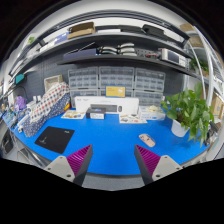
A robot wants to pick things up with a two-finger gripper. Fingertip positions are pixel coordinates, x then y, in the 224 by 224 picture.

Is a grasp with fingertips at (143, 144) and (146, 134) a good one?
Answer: Yes

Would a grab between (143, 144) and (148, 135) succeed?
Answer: Yes

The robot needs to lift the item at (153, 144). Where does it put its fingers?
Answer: [[142, 143], [152, 137]]

